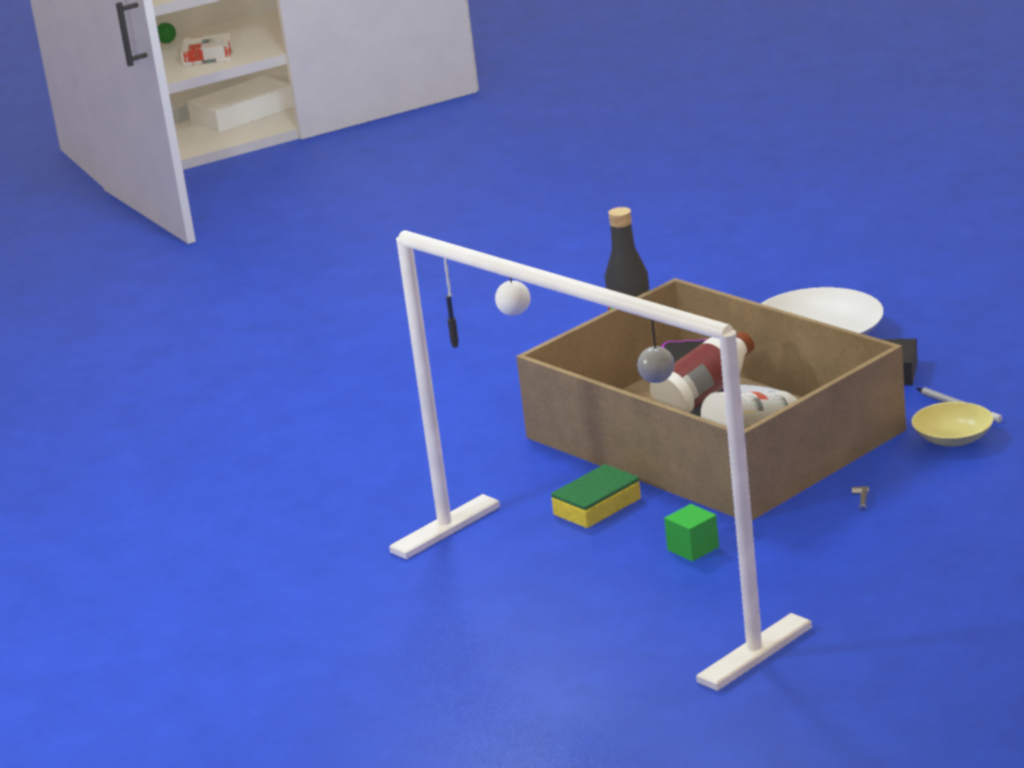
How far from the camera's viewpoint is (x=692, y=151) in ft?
14.009

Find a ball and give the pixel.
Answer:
(512, 298)

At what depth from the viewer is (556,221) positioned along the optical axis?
405.3cm

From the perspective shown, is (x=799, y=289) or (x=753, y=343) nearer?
(x=753, y=343)

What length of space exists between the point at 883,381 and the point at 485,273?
87.6cm

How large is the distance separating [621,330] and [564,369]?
111 millimetres

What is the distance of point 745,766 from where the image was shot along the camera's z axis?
2.617m

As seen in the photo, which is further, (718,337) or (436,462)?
(436,462)

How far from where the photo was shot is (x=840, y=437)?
3.167m

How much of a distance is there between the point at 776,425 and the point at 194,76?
172.4 centimetres

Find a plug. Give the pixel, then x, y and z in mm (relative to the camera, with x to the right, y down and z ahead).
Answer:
[452, 323], at (-70, -71, 2975)

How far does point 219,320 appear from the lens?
3845mm

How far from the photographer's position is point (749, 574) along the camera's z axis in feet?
9.037

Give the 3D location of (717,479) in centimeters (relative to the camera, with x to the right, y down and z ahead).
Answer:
(25.2, 11.7, 309.9)

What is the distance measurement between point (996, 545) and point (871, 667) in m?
0.297

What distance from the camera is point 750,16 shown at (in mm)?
4906

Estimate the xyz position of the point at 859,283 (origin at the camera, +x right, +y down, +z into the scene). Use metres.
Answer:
(0.507, -0.147, 3.695)

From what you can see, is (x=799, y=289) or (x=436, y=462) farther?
(x=799, y=289)

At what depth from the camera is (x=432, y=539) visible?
10.239 feet
